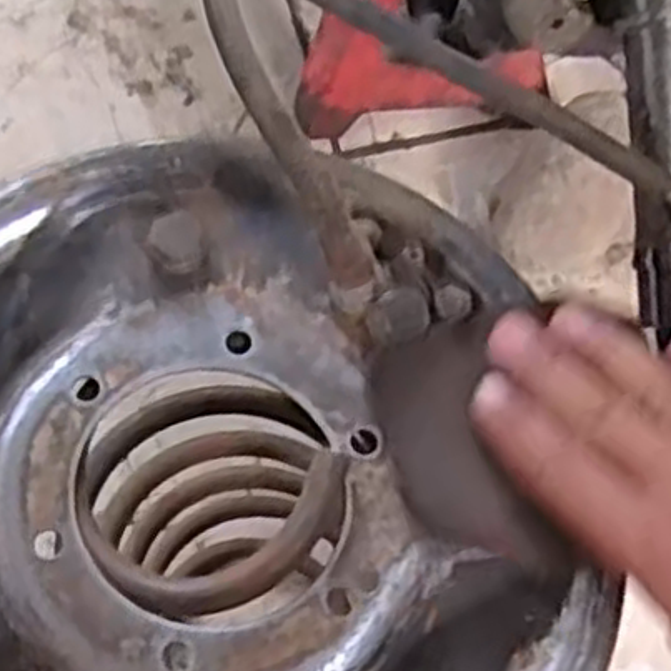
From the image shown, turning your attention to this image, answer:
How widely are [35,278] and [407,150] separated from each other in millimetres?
422

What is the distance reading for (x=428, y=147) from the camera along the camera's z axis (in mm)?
786

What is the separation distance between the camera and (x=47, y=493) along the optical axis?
368 mm

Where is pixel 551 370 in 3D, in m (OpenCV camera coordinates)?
(0.071, 0.012, 0.392)

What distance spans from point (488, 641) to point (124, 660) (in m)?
0.12

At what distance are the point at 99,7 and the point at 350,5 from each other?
1.336 ft

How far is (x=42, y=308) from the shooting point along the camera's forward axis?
1.360 ft

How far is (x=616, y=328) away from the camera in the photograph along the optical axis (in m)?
0.40

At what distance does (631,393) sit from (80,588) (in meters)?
0.19

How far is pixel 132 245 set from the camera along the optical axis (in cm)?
41.3

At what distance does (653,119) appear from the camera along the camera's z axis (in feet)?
1.67

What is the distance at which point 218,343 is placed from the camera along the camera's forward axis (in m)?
0.40

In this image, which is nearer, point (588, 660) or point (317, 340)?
point (588, 660)

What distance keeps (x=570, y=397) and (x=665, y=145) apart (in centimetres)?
17.2

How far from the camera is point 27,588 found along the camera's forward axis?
13.97 inches

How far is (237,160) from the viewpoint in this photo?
0.42 metres

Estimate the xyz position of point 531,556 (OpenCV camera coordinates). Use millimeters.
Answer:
(63, 73, 376)

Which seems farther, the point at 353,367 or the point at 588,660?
the point at 353,367

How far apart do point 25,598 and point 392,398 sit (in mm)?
146

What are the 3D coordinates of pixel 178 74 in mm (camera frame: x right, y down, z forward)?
(-111, -183, 797)
